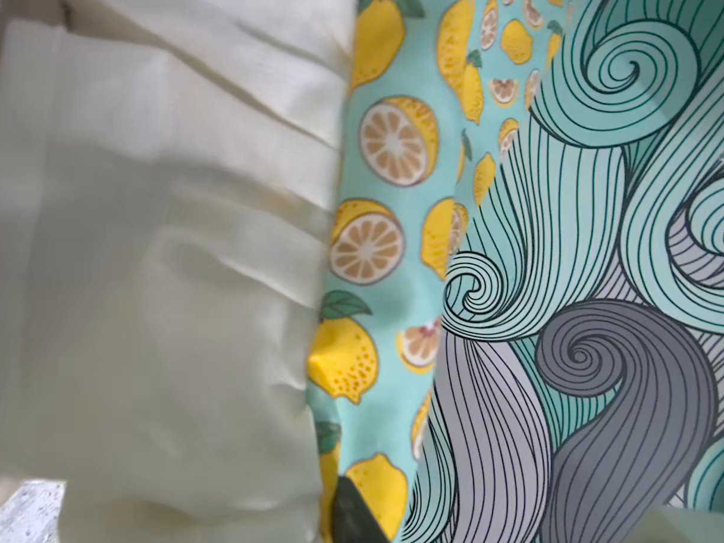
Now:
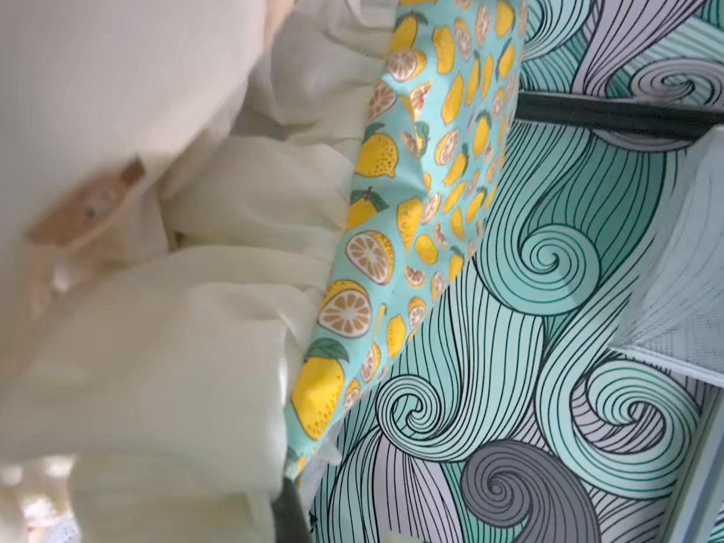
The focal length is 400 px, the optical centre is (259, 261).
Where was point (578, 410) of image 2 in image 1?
[678, 248]
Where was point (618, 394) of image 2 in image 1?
out of view
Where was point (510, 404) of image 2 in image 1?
[588, 258]
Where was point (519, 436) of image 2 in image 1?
[602, 293]
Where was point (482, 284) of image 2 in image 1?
[539, 126]
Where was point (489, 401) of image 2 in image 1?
[561, 260]
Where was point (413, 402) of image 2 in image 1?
[469, 281]
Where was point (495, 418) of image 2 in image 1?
[571, 279]
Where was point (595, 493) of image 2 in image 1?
[707, 338]
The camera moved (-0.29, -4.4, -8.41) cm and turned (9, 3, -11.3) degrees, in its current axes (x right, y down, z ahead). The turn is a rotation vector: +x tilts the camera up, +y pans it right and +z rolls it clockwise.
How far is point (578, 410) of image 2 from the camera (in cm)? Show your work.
In image 1: (678, 248)
Lens distortion: small, but non-square pixels can throw off triangulation
Depth ≈ 54.6 cm
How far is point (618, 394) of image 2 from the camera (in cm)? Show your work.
In image 1: out of view, so can't triangulate
Depth ≈ 52.9 cm
